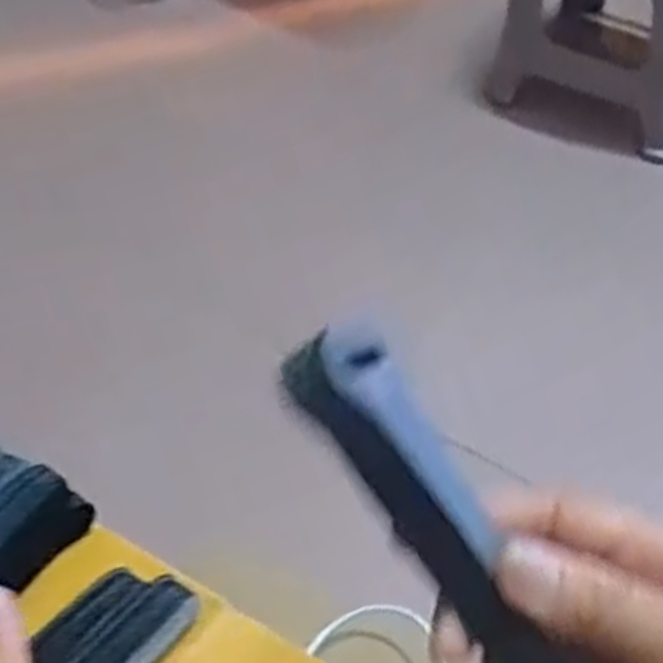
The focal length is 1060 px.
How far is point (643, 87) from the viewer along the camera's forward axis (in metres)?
1.389

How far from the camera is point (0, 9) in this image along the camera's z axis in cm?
191.4

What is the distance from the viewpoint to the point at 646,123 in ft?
4.671

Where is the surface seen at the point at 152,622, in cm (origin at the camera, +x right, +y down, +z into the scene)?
(-7.0, 11.6, 42.2)

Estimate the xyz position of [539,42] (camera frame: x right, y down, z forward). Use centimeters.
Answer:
(28.1, -37.9, 146.0)

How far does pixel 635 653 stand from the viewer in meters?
0.249

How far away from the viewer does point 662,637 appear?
246 millimetres

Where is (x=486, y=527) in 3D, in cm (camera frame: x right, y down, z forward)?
(4.0, 5.1, 27.0)

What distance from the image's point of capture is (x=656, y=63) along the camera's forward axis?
1381 mm

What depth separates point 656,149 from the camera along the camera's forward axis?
1.455 m

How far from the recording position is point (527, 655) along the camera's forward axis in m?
0.265

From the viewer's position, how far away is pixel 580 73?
1.443 m
